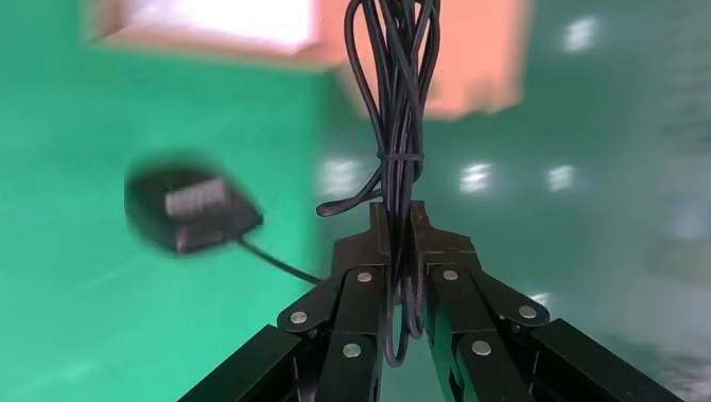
Judging by eye, point (66, 384) is 345 millimetres from the camera.
Measured from the camera, point (18, 13) is 291 millimetres away.
Of the pair point (464, 282) and point (74, 246), the one farther out is point (74, 246).
Of the two, point (345, 379) and point (308, 182), the one nearest the camera is point (345, 379).
The distance between the lens and point (68, 248) is 332 millimetres.
Measured point to point, point (66, 384) and point (18, 13) are 258 millimetres apart.
